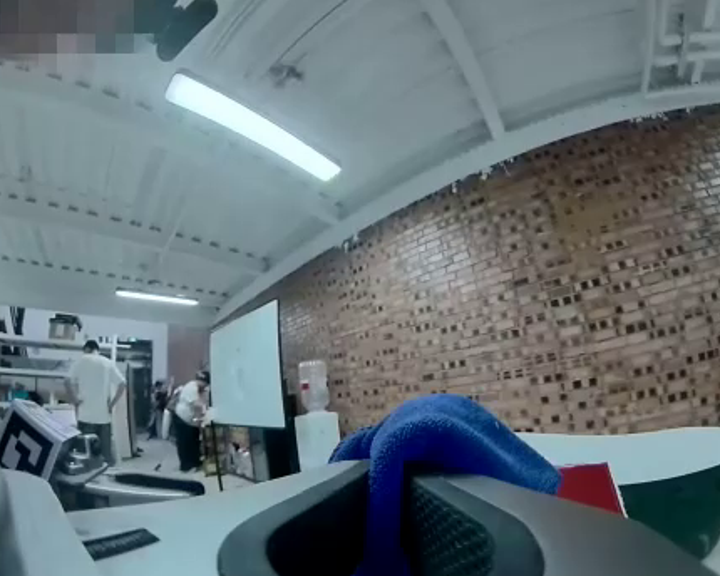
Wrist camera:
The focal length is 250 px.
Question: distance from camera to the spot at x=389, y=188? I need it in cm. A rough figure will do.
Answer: Around 272 centimeters

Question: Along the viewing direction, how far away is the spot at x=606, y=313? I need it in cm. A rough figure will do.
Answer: Around 109 centimeters

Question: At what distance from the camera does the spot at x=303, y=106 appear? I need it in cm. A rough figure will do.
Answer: Around 180 centimeters

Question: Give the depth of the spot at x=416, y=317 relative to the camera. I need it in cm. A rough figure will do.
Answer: Around 195 centimeters

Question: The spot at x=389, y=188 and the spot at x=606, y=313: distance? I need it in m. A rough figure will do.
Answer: Around 2.32 meters

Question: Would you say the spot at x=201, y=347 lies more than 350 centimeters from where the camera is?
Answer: Yes

